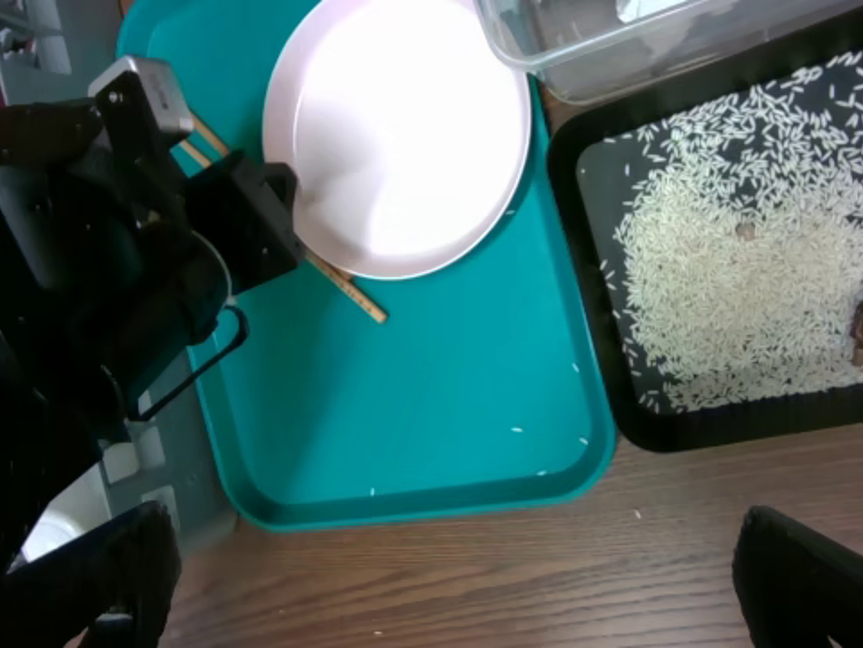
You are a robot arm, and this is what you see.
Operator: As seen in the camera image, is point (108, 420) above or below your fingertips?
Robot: In the camera image, point (108, 420) is above the fingertips.
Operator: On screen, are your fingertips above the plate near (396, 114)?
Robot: No.
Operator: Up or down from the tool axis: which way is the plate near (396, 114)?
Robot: It's up in the gripper's frame.
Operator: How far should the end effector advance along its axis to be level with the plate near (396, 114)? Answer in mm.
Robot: Looks like 326 millimeters.
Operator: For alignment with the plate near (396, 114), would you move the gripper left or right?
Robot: My answer: left.
